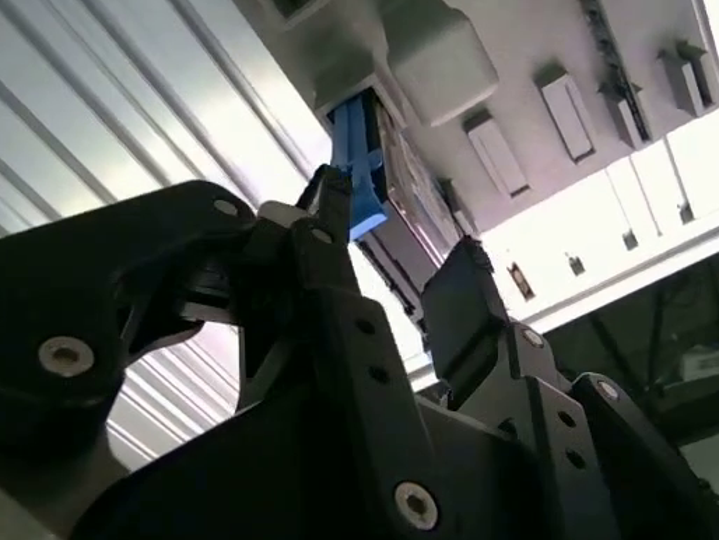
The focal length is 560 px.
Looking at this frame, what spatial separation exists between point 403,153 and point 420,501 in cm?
22.6

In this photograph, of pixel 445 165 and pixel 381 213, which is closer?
pixel 381 213

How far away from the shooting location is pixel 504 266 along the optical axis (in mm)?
401

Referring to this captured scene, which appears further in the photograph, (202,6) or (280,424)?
(202,6)

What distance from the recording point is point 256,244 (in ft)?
0.353

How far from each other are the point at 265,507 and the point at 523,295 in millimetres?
378

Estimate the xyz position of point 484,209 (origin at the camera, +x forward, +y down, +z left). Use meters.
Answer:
(0.363, -0.040, -0.082)

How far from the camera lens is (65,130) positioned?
1.105 feet

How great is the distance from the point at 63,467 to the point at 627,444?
9.2 cm

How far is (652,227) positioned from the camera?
1.259 ft

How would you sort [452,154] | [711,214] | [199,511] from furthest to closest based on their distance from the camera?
1. [711,214]
2. [452,154]
3. [199,511]

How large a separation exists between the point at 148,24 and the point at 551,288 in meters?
0.319

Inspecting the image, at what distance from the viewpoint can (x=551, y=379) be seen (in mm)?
109

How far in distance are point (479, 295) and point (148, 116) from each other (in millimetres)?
274

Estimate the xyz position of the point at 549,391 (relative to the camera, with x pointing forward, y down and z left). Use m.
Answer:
(0.098, 0.021, -0.033)

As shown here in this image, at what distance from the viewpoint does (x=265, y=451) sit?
0.233ft

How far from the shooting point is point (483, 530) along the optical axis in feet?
0.234

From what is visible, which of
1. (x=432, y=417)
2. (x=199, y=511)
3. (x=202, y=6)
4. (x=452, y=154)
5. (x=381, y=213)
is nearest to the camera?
(x=199, y=511)

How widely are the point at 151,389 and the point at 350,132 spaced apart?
315 mm

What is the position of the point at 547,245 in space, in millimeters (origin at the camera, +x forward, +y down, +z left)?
(392, -17, -133)

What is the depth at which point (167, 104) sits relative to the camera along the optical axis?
329mm

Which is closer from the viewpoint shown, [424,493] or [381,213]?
[424,493]

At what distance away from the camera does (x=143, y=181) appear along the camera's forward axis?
1.172 feet
